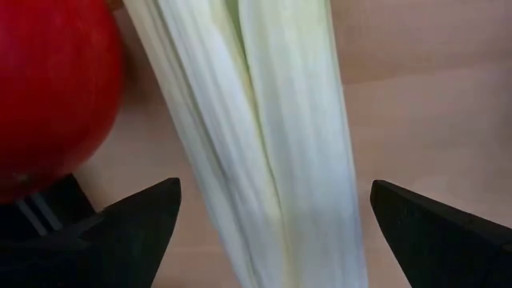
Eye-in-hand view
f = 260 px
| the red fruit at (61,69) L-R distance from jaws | 6 cm left. |
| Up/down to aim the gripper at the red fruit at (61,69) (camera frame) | Up. |
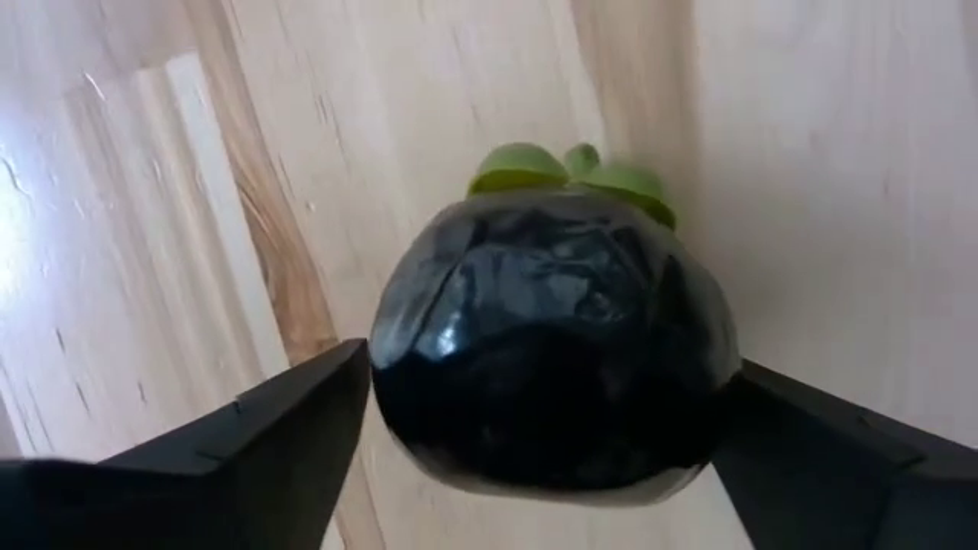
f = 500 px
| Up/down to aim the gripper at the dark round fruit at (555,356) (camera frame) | Up. |
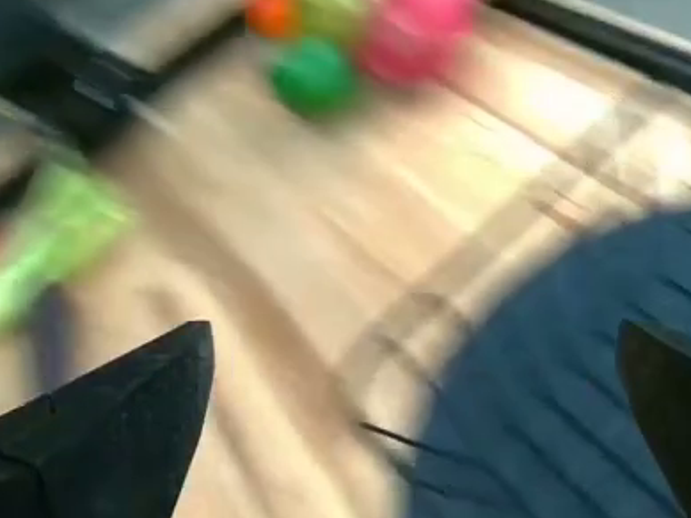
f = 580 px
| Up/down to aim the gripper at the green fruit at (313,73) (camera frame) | Up. |
